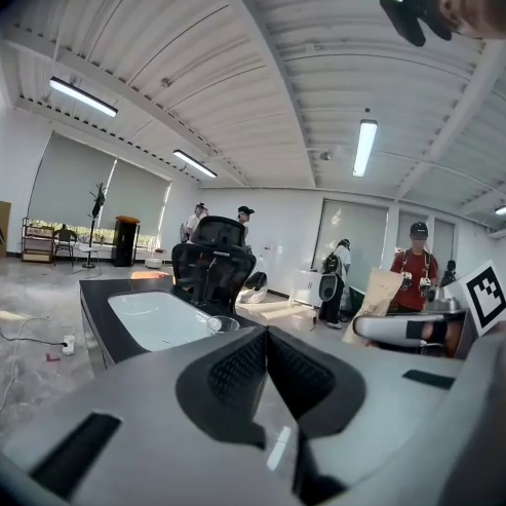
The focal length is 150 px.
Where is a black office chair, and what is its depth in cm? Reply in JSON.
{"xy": [213, 261], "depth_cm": 88.4}
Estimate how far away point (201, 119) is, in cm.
192.5
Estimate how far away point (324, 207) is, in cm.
353.9
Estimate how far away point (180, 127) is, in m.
2.003
